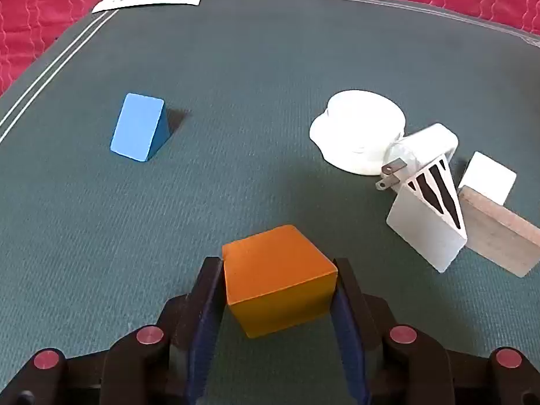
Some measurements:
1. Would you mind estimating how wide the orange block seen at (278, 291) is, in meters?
0.032 meters
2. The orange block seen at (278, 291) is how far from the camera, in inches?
3.8 inches
